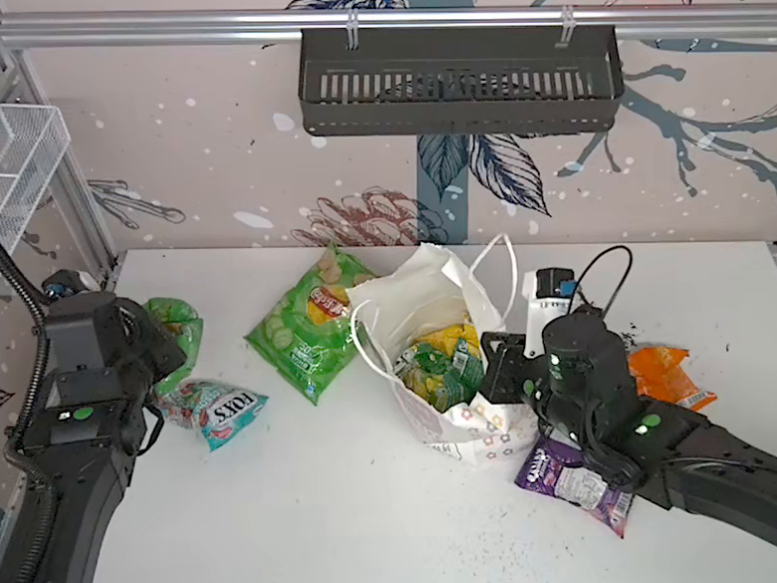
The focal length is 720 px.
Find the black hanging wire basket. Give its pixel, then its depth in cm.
(352, 86), 94.8 cm
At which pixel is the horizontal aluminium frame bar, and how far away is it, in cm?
(346, 20), 91.4 cm
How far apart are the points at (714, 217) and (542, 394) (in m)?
0.690
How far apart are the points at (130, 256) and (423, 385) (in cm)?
60.2
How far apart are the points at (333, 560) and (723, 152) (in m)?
0.840
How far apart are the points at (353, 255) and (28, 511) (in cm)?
66.5
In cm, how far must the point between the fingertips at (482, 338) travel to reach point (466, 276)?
7.3
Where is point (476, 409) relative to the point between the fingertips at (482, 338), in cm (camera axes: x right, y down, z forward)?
-0.9, 7.8, -2.4
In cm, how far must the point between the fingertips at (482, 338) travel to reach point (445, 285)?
8.6
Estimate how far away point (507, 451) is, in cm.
96.0
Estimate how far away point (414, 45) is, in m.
0.949
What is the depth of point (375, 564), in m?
0.891
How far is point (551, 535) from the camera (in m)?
0.912
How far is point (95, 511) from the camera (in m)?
0.531
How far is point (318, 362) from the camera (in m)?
1.026
